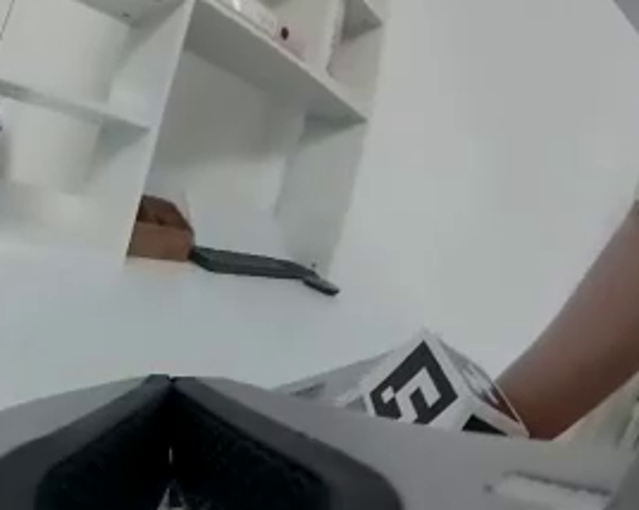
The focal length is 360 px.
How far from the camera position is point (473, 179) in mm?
1185

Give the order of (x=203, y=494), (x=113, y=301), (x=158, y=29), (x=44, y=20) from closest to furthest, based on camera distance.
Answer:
(x=203, y=494) < (x=113, y=301) < (x=158, y=29) < (x=44, y=20)

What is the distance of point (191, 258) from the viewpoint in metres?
0.780

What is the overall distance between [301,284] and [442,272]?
45.5 centimetres

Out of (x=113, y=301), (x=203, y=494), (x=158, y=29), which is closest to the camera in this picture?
(x=203, y=494)

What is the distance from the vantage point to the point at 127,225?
1.804ft

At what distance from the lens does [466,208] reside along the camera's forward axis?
118.3cm

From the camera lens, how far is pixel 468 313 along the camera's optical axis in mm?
1148

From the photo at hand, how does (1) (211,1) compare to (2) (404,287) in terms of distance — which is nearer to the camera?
(1) (211,1)

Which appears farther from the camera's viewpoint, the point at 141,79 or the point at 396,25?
the point at 396,25

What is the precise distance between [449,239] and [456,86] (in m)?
0.503

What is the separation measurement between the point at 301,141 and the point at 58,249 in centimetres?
93.5

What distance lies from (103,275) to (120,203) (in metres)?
0.143

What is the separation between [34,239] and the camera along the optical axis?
0.466 metres

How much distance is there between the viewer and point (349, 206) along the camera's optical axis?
3.864 feet

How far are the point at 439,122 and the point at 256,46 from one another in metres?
0.724

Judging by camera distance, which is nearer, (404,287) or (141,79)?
(141,79)

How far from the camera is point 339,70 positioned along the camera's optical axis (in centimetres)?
116.6

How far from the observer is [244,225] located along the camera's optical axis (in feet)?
3.657

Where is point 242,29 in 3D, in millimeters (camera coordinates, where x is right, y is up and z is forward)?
(-124, 446, 630)

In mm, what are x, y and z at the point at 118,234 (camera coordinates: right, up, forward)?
(-340, 30, 553)

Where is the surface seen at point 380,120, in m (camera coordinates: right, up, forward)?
(0.219, 0.437, 1.214)

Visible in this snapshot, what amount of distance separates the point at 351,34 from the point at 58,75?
1065 millimetres
